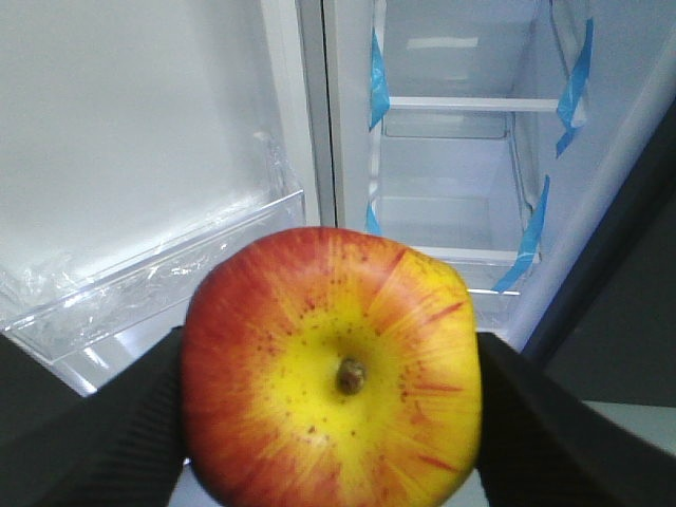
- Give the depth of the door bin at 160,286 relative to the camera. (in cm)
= 47.6
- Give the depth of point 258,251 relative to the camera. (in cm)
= 10.1
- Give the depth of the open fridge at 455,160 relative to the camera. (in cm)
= 116.2
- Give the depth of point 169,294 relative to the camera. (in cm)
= 48.6
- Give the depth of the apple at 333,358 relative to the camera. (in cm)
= 9.3
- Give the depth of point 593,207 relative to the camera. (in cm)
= 72.3
